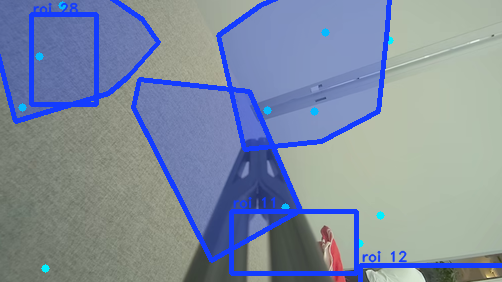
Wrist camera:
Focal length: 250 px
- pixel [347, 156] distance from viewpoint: 36 inches.
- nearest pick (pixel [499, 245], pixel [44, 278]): Pixel [44, 278].
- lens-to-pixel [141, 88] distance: 9 inches.
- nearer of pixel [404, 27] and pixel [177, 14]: Pixel [177, 14].
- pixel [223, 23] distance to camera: 27 inches.
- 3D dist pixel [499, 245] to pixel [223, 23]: 58 inches.
